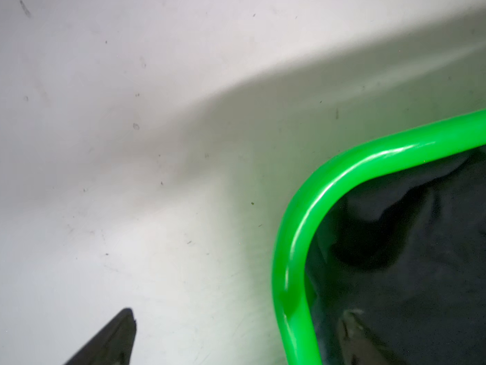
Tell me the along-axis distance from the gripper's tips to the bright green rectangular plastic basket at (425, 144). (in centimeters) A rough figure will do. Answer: About 5 cm.
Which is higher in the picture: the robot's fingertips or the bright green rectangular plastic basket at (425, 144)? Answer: The bright green rectangular plastic basket at (425, 144) is higher in the picture.
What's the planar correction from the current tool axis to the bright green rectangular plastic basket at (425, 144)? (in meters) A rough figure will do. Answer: The gripper should go 0.09 m right and 0.06 m up.
